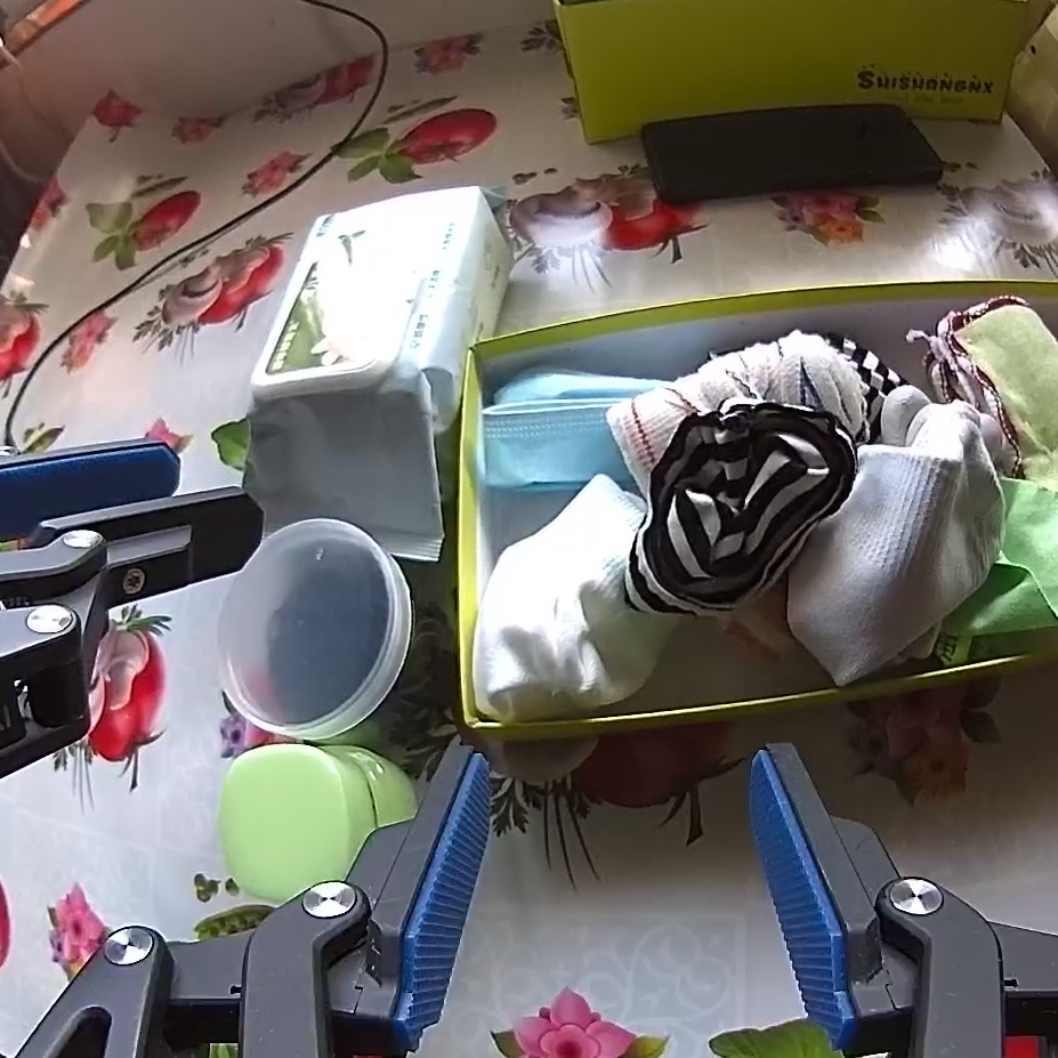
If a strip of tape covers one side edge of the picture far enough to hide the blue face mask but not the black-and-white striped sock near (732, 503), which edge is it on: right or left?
left
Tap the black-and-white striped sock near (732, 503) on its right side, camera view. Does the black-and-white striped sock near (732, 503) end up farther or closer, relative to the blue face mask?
closer
